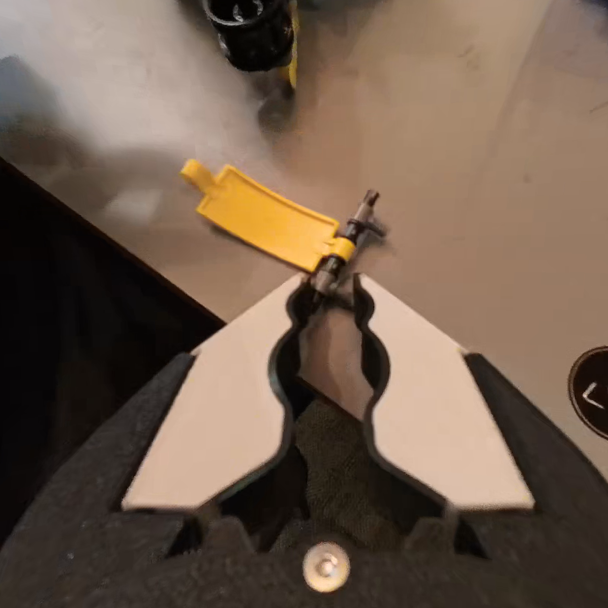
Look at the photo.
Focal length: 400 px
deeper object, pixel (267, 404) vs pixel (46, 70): pixel (46, 70)
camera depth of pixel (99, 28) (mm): 215
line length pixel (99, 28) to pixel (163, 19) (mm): 32
